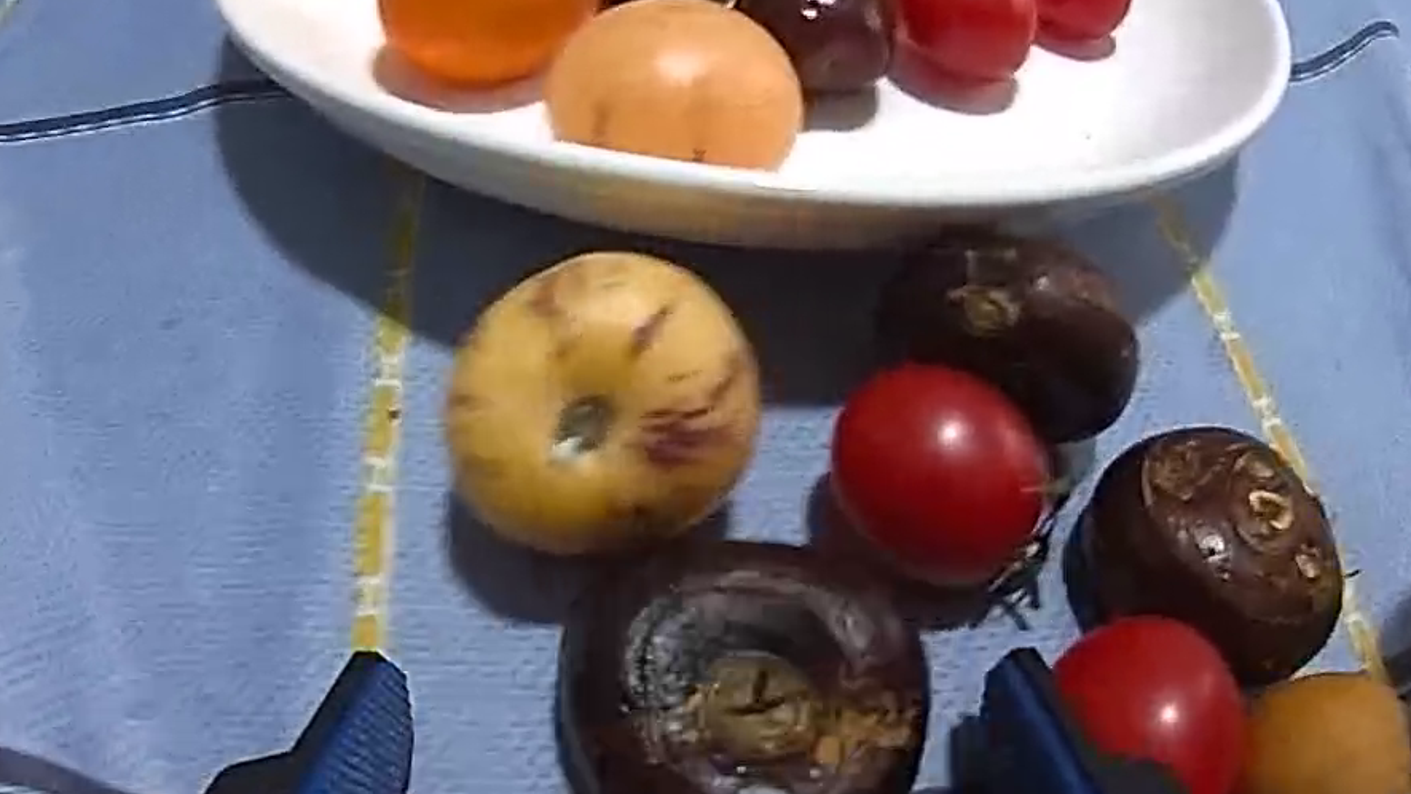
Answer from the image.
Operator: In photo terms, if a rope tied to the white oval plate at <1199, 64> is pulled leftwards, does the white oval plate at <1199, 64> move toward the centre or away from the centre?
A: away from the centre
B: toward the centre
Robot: B
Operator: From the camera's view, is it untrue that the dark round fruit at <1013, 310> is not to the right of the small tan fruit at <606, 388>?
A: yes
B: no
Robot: A
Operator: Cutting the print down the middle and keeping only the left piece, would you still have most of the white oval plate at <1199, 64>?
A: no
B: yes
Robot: A
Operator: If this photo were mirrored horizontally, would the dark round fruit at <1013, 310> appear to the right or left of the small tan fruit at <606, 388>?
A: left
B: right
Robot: A
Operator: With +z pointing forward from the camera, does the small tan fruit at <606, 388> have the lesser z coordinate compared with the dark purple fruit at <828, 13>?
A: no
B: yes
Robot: B
